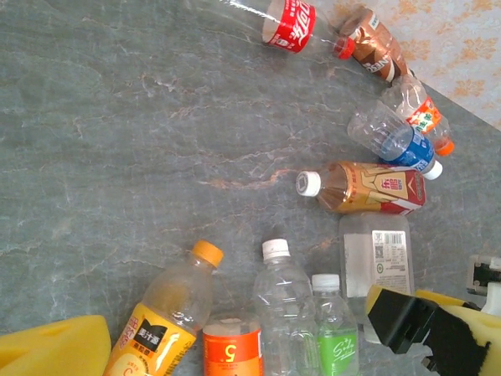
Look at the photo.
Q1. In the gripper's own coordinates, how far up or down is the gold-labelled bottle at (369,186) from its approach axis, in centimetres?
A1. Down by 8.8 cm

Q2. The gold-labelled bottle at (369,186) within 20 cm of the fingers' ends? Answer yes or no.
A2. No

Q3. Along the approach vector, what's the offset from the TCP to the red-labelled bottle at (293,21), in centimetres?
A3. 39.5 cm

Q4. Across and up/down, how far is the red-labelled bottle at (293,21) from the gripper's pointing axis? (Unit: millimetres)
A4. Right by 29 mm, up by 97 mm

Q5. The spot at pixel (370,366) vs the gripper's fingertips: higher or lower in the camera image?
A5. Lower

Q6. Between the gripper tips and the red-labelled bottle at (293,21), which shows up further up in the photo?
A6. The red-labelled bottle at (293,21)

